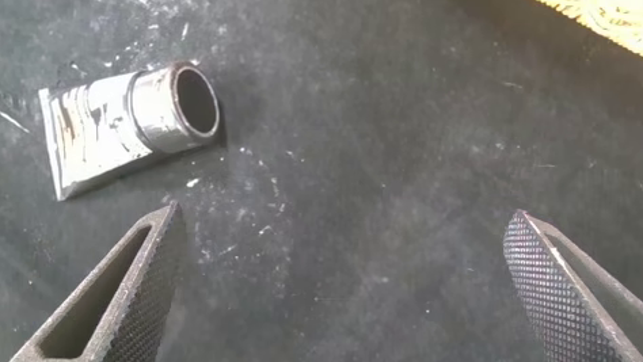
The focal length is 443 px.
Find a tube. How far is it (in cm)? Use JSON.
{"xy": [132, 118], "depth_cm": 24.3}
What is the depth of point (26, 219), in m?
0.311
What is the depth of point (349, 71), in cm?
25.9
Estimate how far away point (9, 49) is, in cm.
30.9
